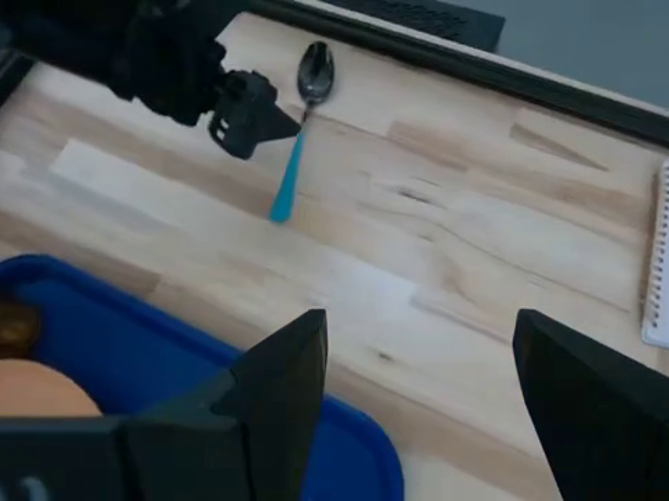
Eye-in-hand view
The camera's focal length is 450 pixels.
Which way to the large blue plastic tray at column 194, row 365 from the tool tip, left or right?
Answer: Left for the large blue plastic tray at column 194, row 365.
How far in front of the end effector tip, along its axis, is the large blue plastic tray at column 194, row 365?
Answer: I'd say 25.5 cm.
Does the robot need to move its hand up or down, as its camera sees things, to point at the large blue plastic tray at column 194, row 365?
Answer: Down, toward the large blue plastic tray at column 194, row 365.
